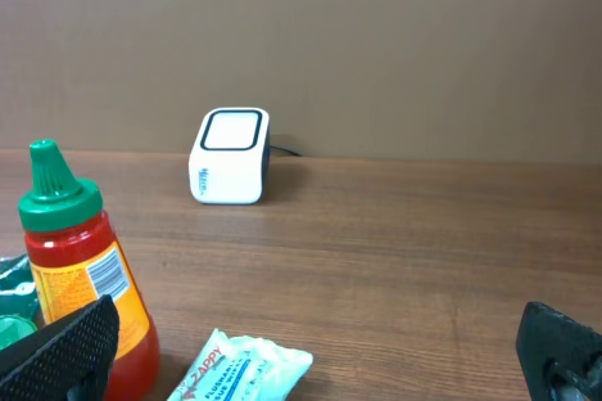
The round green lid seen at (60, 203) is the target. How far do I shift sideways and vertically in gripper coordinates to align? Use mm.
Left 138 mm, down 37 mm
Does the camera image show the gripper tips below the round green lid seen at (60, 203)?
Yes
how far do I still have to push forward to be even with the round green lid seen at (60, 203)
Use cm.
12 cm
